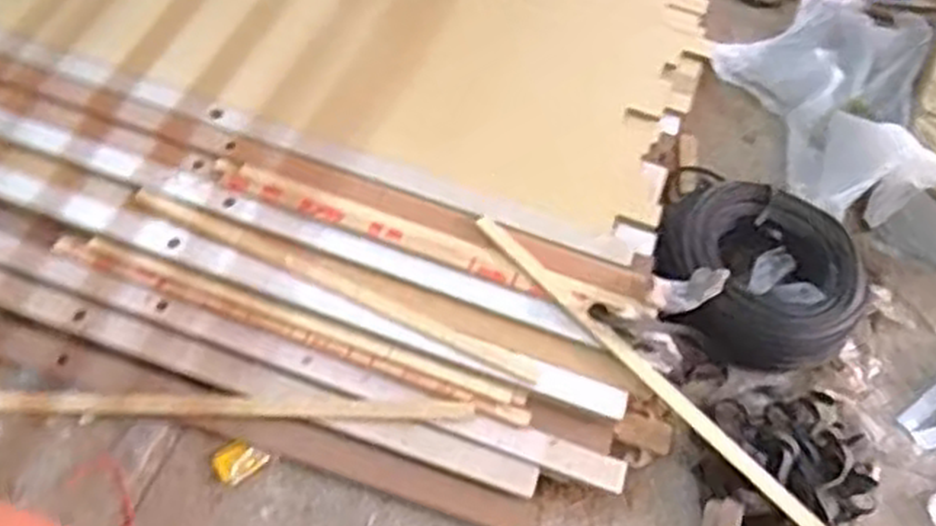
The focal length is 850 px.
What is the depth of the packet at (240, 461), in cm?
159.9
